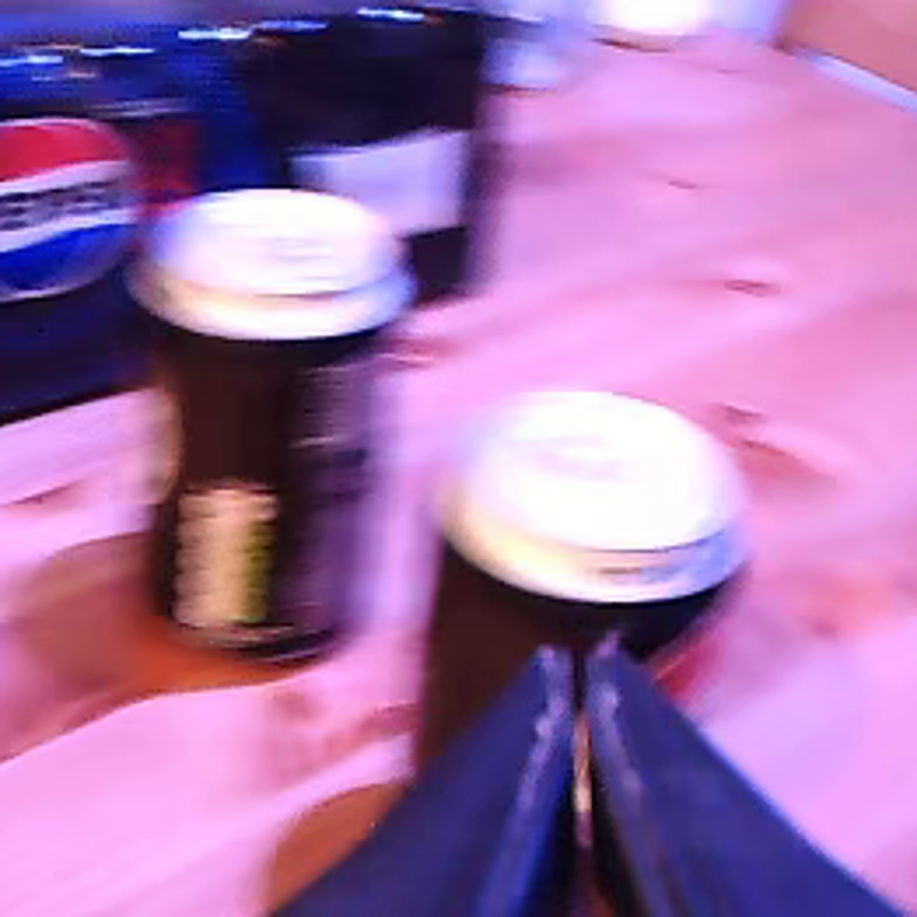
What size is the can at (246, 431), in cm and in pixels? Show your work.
Physical size ≈ 12.1 cm
Edge pixels: (210, 643), (289, 191)
Size in pixels = √((289 - 210)² + (643 - 191)²) = 459 px
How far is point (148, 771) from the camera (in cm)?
38.8
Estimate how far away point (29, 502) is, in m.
0.471
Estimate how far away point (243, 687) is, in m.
0.416
